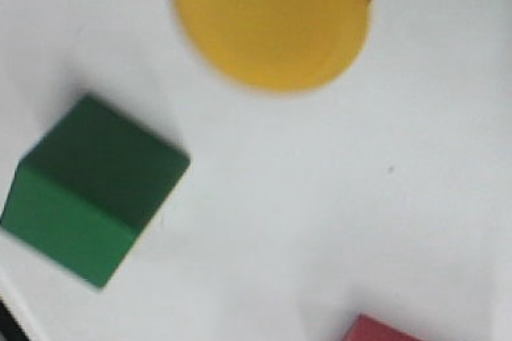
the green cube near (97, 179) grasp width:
4.6 centimeters
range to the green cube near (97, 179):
22.7 centimeters
